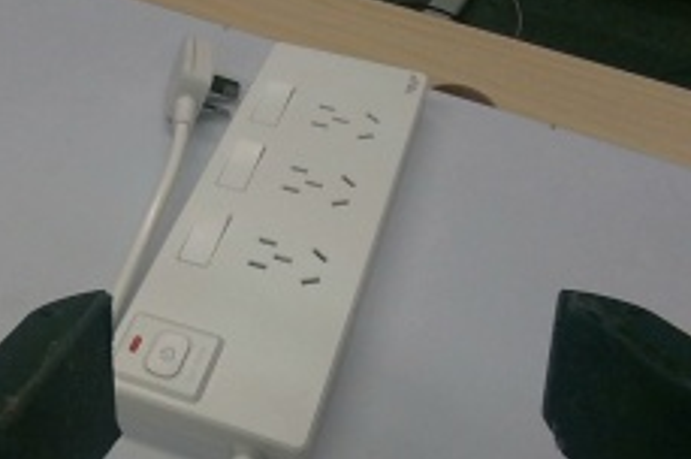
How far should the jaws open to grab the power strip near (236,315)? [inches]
It measures about 3.4 inches.
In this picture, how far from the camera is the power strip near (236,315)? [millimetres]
262 millimetres, roughly.
